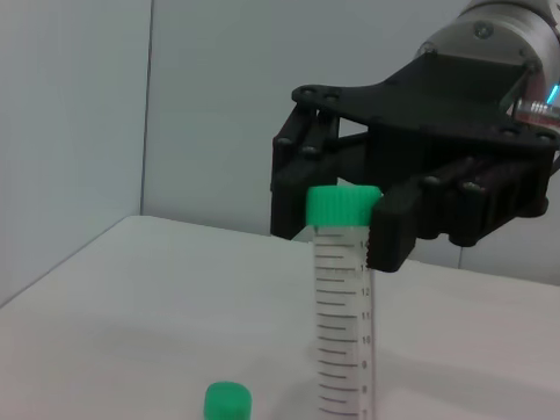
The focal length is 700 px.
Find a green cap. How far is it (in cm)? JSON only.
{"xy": [226, 399], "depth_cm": 29.9}
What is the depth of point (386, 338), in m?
0.619
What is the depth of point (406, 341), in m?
0.614
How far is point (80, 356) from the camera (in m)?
0.548
